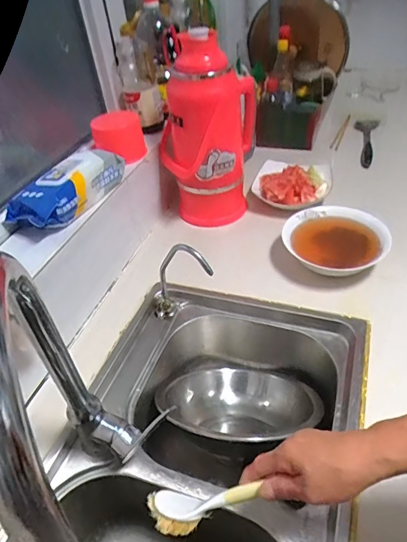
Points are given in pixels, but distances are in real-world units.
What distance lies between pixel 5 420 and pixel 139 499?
51.4cm

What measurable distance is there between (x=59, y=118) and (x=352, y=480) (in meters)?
0.885

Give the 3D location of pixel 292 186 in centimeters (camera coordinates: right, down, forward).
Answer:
(20.2, -19.1, 93.2)

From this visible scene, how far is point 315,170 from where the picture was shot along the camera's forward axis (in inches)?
38.87

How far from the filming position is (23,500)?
209mm

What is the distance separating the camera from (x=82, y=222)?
28.70 inches

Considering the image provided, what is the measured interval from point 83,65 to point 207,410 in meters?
0.758

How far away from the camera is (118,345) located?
2.339 ft

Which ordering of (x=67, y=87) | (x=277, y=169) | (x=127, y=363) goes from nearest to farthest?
(x=127, y=363)
(x=67, y=87)
(x=277, y=169)

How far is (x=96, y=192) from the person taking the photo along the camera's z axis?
74.3cm

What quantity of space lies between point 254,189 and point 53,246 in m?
0.528

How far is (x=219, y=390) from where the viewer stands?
0.767 meters

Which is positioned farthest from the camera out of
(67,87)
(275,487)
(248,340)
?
(67,87)

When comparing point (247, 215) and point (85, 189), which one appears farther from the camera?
point (247, 215)

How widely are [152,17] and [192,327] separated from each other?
0.690 meters

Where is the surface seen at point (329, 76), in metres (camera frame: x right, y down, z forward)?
(0.375, -0.578, 1.227)

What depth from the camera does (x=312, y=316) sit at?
714 millimetres

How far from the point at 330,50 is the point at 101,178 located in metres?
1.046

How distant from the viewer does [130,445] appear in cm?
53.1

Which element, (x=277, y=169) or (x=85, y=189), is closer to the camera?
(x=85, y=189)

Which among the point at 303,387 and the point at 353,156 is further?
the point at 353,156

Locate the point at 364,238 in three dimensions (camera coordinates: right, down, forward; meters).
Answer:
(0.318, -0.065, 0.813)

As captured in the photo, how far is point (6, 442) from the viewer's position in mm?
208
